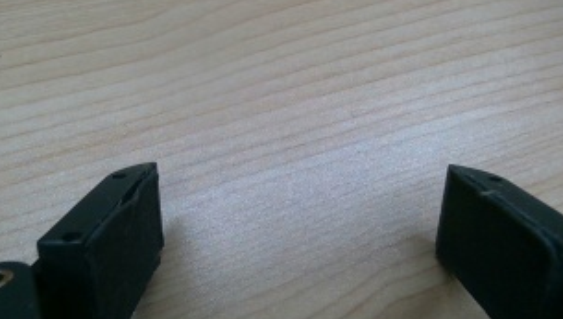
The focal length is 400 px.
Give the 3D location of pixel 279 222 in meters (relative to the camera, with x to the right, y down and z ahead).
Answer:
(-0.001, 0.017, 0.110)

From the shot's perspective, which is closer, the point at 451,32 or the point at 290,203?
the point at 290,203

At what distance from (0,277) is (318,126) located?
0.090 metres

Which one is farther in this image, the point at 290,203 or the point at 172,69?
the point at 172,69

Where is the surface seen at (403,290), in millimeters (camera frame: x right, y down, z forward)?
(31, 33, 102)

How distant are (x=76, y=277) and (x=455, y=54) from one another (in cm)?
13.6

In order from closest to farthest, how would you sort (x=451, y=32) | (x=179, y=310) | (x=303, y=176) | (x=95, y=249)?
(x=95, y=249) < (x=179, y=310) < (x=303, y=176) < (x=451, y=32)

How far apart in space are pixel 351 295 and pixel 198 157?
58mm

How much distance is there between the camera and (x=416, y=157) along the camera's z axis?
0.400ft

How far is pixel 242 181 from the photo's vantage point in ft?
0.378

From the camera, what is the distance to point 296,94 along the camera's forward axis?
0.132m

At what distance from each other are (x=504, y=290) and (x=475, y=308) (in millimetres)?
35

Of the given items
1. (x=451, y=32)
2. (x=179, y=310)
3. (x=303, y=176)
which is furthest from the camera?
(x=451, y=32)

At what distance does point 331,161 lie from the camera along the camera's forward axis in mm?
120

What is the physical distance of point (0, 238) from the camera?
10.3 centimetres

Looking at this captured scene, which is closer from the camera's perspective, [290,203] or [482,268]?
[482,268]

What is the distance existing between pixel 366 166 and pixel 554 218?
0.187ft

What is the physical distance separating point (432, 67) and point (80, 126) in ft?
0.386

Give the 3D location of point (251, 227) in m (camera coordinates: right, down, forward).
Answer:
(-0.008, 0.019, 0.109)

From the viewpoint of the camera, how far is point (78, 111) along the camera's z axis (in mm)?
125

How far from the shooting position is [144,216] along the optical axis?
0.083 metres

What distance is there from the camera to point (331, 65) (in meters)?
0.138

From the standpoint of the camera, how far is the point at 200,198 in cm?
11.2
